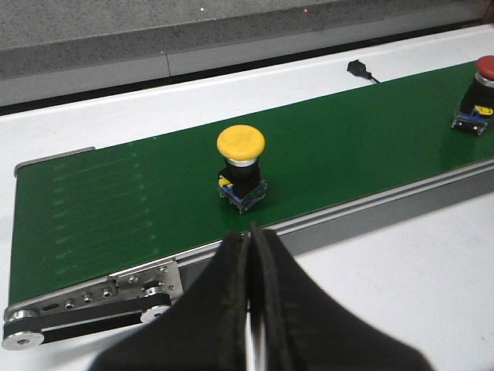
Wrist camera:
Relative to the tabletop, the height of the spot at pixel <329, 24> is 5.6 centimetres.
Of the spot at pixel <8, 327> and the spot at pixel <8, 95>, the spot at pixel <8, 95> is lower.
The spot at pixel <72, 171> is 6.7 centimetres above the tabletop.
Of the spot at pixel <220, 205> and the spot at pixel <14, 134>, the spot at pixel <220, 205> is higher.
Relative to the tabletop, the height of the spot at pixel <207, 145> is 6.7 centimetres.
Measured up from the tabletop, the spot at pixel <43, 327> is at 6.5 centimetres.
